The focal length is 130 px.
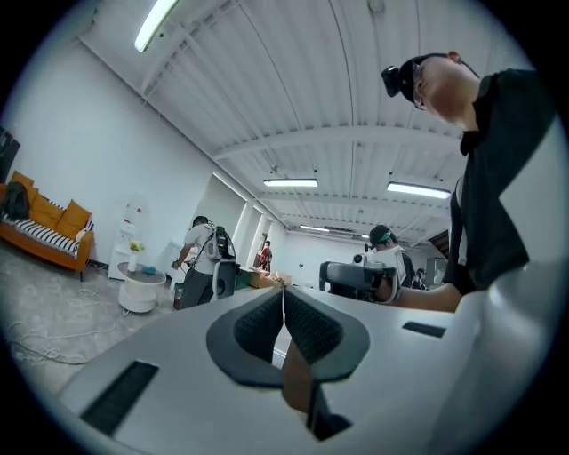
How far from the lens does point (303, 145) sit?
202.5cm

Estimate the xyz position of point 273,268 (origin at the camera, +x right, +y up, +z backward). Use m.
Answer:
(-0.372, -1.820, -5.173)

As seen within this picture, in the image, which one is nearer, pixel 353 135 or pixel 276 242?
pixel 353 135

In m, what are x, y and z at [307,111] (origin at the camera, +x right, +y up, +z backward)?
(0.319, 1.461, -1.426)

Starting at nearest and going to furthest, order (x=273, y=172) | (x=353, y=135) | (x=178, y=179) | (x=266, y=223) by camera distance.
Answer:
(x=353, y=135) → (x=178, y=179) → (x=273, y=172) → (x=266, y=223)

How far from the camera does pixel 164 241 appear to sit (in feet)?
6.69

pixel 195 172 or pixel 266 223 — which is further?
pixel 266 223

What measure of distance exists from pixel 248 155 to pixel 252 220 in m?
2.45

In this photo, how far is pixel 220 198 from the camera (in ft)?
10.64

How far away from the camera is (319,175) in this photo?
8.760 feet

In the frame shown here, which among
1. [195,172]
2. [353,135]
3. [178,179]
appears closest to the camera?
[353,135]

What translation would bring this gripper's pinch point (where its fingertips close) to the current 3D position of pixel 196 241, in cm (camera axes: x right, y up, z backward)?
(-92.7, -13.6, -115.9)

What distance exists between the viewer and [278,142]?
1850 millimetres

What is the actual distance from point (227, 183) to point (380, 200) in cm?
389.0

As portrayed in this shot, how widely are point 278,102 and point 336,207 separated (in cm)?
316.4

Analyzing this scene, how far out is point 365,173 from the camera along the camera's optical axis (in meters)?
2.18

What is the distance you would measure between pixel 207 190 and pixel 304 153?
230.9cm

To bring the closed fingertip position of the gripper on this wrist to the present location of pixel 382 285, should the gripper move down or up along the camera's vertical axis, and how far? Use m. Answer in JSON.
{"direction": "down", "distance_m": 0.039}

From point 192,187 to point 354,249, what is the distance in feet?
17.88

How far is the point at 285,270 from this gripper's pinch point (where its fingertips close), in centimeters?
528.5

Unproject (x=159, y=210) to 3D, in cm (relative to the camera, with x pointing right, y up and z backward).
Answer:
(-219.9, 23.8, -188.6)

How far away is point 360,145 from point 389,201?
1.87 m

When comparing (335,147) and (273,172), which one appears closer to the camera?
(335,147)

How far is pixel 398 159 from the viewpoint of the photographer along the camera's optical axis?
5.212 feet

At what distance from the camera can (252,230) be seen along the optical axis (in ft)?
15.46

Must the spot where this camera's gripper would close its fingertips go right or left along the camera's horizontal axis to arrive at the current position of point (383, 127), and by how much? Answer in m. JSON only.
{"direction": "right", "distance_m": 1.253}

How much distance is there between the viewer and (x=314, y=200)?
3467 millimetres
